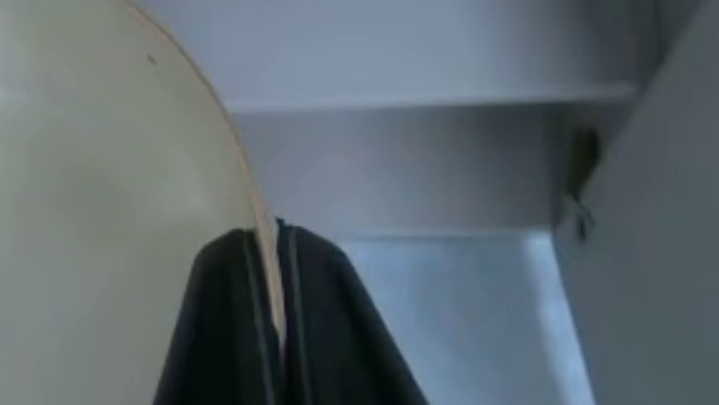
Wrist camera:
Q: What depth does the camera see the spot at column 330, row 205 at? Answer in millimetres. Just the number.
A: 863
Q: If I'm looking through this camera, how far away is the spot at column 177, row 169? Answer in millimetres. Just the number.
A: 156
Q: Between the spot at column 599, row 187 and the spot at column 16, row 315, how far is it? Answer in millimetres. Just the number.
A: 551
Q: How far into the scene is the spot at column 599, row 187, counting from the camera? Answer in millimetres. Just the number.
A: 652
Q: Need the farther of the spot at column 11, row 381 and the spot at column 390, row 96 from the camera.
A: spot at column 390, row 96
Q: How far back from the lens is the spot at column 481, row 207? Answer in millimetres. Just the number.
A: 858
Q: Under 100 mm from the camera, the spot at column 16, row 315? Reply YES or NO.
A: NO
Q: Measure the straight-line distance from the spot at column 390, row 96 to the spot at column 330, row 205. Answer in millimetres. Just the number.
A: 281
